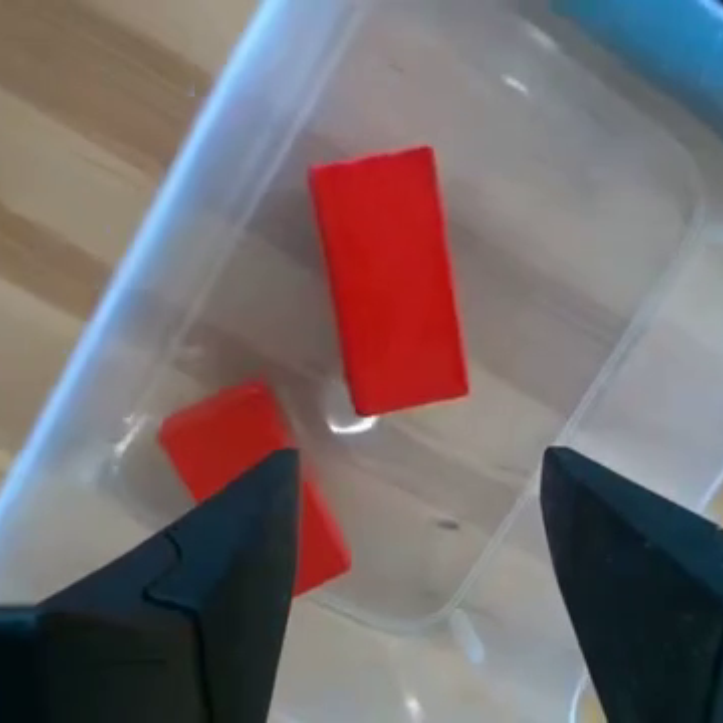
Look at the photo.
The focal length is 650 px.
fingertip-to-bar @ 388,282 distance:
2.3 in
